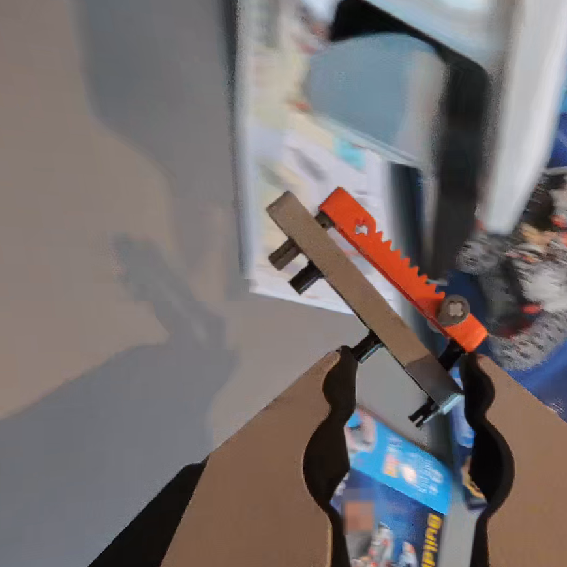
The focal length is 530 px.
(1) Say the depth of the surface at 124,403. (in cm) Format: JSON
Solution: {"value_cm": 20.8}
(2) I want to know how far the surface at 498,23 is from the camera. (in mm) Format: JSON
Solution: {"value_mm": 127}
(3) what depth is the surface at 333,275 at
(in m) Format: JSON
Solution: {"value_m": 0.142}
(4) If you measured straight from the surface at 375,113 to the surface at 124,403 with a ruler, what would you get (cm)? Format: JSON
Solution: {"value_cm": 13.4}
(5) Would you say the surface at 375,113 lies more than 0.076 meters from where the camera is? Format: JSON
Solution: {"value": true}
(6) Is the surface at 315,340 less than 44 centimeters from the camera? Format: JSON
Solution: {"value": true}
